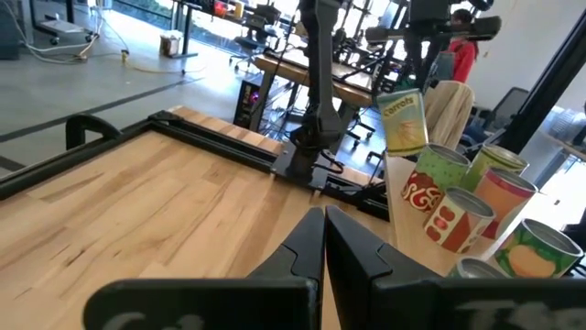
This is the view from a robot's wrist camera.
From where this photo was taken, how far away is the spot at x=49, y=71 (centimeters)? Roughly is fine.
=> 273 centimeters.
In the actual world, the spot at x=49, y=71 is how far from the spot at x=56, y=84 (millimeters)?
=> 307 millimeters.
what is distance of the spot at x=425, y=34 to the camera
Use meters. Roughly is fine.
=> 0.43 meters.
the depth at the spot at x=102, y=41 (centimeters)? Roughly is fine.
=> 386 centimeters.
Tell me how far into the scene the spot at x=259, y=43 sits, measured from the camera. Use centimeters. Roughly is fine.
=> 425 centimeters.
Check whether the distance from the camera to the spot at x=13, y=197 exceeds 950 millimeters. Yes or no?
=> No.
